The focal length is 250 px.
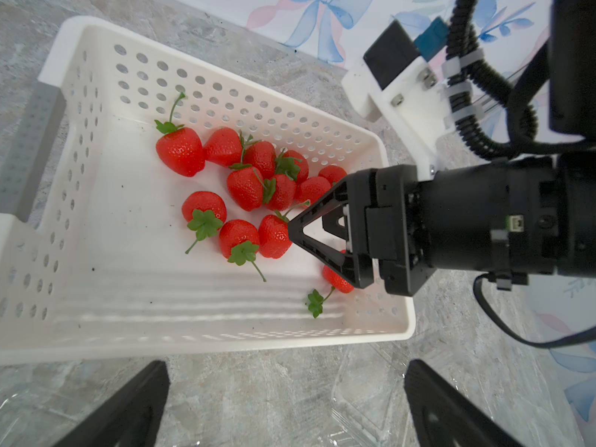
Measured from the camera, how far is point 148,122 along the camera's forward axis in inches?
9.93

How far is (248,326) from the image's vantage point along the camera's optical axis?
0.24 metres

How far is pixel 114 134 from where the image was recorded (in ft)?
0.77

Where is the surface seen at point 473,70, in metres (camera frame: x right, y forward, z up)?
(0.093, 0.137, 0.075)

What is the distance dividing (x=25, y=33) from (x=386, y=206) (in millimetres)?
350

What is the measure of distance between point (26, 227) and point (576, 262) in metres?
0.27

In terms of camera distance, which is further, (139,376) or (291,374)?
(291,374)

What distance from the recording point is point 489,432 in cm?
6.1

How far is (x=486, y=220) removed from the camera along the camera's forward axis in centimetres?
12.4

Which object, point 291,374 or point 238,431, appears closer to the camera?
point 238,431

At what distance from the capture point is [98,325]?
7.18 inches

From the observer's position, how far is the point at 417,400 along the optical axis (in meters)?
0.09

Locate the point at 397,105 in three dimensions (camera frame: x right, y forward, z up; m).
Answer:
(0.060, 0.155, 0.067)

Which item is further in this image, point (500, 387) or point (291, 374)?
point (500, 387)

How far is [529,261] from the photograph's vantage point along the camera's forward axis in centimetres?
11.9

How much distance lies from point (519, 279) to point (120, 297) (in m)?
0.27

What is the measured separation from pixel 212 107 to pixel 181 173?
0.223 feet
